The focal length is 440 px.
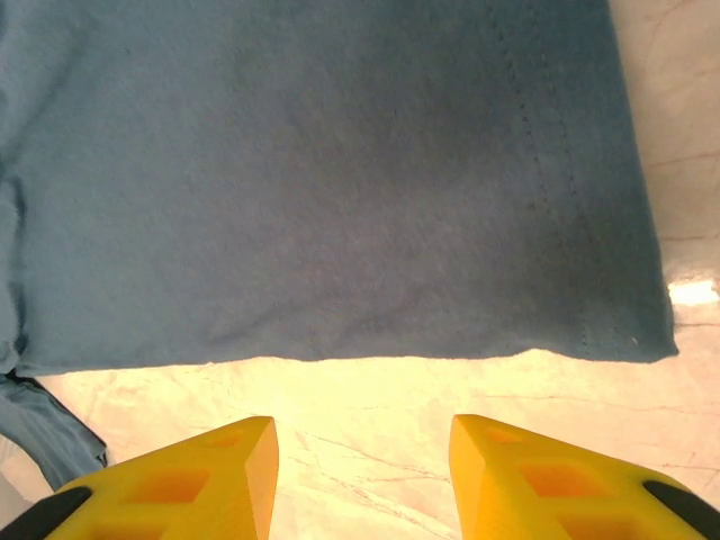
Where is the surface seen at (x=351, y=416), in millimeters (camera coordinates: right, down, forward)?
(-1, 55, 166)

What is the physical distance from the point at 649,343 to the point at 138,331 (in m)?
0.206

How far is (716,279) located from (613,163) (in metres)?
0.031

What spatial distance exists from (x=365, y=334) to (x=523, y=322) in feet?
0.163

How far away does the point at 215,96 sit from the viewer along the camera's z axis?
12.4cm

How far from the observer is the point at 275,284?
0.493 ft

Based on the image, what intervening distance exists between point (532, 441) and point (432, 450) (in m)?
0.086

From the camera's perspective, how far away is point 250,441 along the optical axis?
0.078m

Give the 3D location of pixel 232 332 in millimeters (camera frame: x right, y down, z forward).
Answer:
(-49, 24, 176)

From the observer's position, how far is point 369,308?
0.135 metres

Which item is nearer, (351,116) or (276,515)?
(351,116)

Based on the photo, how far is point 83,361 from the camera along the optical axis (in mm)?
265

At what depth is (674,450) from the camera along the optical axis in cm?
11.0

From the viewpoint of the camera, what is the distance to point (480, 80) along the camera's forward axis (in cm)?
9.0

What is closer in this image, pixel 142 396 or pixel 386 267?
pixel 386 267

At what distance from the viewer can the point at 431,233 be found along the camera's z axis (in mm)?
113

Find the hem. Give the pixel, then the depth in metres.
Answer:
(612, 225), 0.092 metres

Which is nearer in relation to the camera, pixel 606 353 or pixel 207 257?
pixel 606 353
